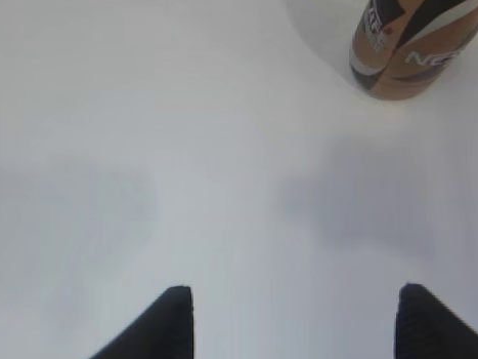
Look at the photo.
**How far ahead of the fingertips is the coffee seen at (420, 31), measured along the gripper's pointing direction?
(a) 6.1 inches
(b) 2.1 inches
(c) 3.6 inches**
(a)

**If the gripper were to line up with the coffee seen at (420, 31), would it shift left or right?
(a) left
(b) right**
(b)

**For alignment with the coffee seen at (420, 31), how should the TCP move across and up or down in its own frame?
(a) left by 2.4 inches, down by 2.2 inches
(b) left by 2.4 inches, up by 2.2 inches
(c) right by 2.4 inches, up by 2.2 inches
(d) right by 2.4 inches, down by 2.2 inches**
(c)

